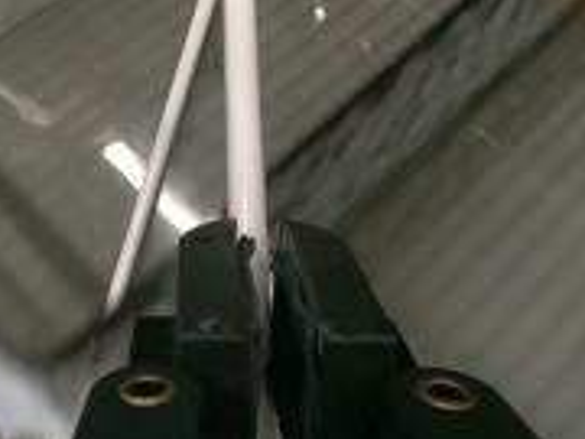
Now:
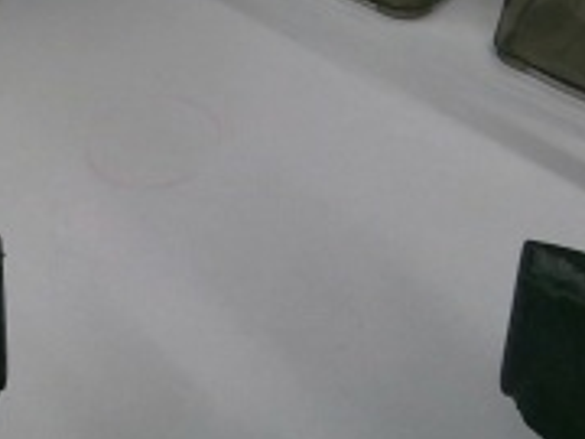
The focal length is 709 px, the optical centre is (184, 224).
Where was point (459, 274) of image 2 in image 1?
out of view
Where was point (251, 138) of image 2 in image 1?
out of view
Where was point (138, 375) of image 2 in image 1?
out of view
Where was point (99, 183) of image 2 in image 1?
out of view
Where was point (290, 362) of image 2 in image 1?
out of view
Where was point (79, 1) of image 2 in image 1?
out of view
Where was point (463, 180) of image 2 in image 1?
out of view
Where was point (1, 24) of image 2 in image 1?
out of view
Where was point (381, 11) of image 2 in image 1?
out of view
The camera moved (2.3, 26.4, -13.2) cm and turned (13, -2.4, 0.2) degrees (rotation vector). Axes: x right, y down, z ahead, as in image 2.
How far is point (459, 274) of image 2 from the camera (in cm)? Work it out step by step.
In image 1: out of view, so can't triangulate
Depth by eye ≈ 16.3 cm
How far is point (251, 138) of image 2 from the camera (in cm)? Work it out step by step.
In image 1: out of view, so can't triangulate
Depth by eye ≈ 20.1 cm
